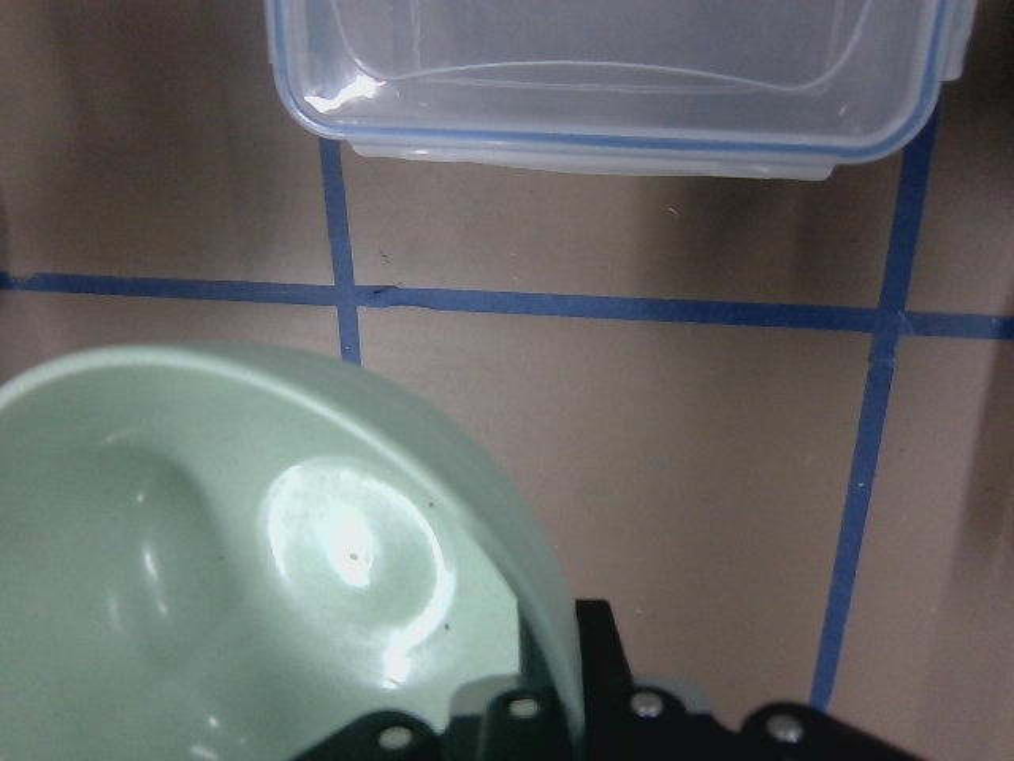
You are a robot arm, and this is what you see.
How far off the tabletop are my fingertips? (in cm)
roughly 18.6 centimetres

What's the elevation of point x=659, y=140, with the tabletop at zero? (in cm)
roughly 7.8 centimetres

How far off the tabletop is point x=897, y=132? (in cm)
roughly 7.7 centimetres

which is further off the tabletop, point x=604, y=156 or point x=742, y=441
point x=604, y=156

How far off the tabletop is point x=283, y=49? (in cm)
roughly 8.0 centimetres

